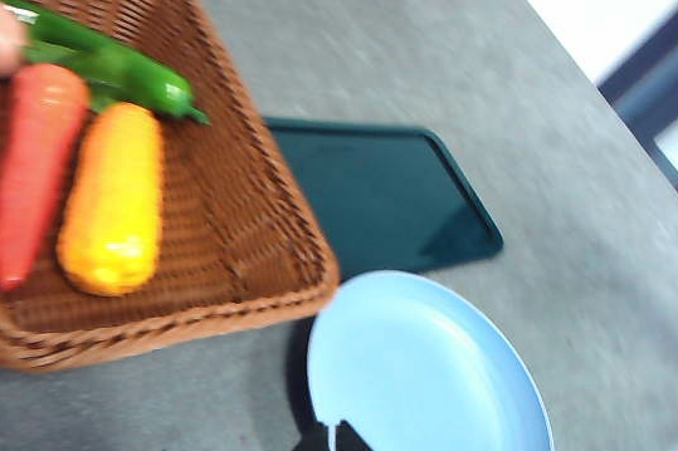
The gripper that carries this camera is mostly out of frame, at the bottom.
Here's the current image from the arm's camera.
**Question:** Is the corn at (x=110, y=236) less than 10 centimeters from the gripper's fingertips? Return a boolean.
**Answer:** False

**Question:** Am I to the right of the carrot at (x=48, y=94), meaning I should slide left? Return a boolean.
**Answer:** True

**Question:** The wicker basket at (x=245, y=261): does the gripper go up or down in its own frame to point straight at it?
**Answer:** Down

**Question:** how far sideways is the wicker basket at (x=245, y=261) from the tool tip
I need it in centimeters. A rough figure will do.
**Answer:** Left: 6 centimeters

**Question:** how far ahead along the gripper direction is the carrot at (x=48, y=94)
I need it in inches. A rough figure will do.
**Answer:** 9 inches

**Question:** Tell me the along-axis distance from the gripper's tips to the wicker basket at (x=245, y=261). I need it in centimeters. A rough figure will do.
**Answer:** 25 centimeters

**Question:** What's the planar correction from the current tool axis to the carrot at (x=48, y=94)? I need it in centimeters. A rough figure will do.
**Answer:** Left: 16 centimeters and up: 7 centimeters

